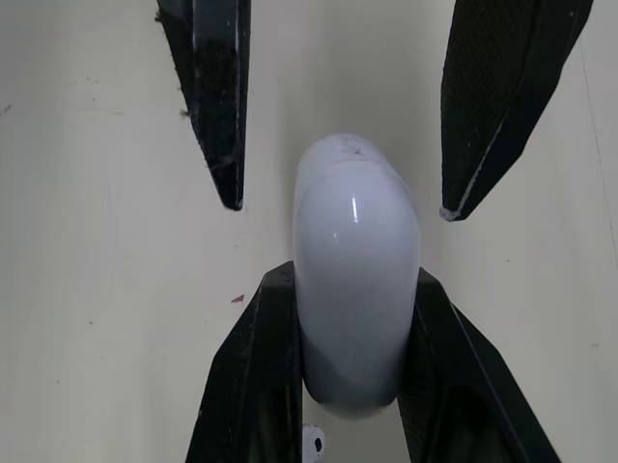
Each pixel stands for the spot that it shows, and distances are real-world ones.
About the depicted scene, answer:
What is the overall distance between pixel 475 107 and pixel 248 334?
0.060 m

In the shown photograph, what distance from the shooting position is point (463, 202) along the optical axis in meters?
0.072

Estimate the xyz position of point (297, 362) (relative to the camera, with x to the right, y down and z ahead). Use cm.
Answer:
(-0.2, 2.1, 6.1)

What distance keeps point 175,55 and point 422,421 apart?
0.073 meters

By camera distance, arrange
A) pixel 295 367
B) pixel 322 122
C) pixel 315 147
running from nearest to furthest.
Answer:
pixel 295 367, pixel 315 147, pixel 322 122

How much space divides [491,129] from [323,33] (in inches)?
6.86

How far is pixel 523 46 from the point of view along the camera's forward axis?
62mm

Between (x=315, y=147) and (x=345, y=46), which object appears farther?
(x=345, y=46)

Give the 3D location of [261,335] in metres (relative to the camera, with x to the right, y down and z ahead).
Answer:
(-0.009, 0.017, 0.063)

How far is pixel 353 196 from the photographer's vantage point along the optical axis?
62mm

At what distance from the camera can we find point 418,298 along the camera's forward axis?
0.231ft

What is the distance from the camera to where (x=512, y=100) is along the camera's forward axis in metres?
0.065

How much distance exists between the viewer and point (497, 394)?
5.8cm

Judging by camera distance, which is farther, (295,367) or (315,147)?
(315,147)

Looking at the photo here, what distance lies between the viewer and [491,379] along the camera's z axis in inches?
2.32

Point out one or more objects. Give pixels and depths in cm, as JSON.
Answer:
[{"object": "glossy earbud case", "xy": [356, 280], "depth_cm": 6.0}]

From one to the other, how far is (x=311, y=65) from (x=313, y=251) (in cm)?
17.4

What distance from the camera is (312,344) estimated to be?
6.7 centimetres
